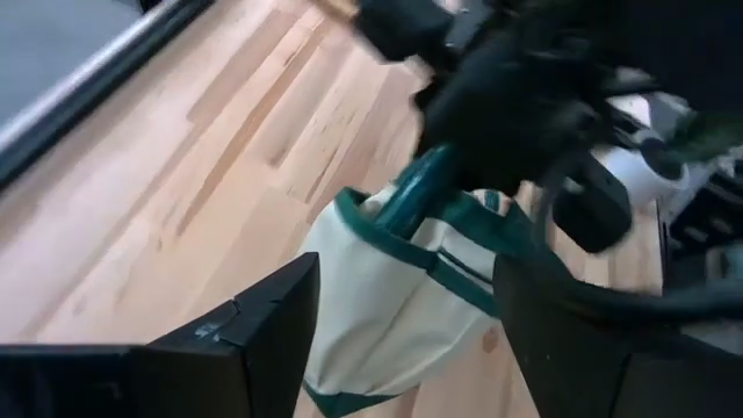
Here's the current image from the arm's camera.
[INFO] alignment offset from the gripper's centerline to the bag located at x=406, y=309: 0.7 cm right and 6.2 cm down
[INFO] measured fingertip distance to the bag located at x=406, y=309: 9.7 cm
